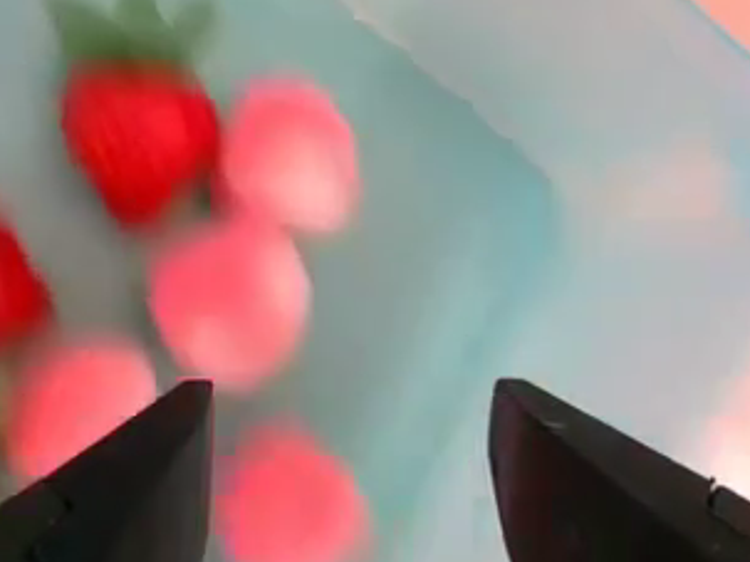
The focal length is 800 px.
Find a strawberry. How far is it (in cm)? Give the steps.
Pixel: (139, 120)
Edge pixels: (62, 108), (205, 90)
Span in the image = √((205 − 62)² + (108 − 90)²) = 144 px
Actual span ≈ 2.8 cm
Depth = focal length × actual span / span in the image = 800 × 2.8 / 144 = 15.6 cm
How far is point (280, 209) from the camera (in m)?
0.16
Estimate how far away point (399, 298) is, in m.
0.20
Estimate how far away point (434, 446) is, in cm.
20.3
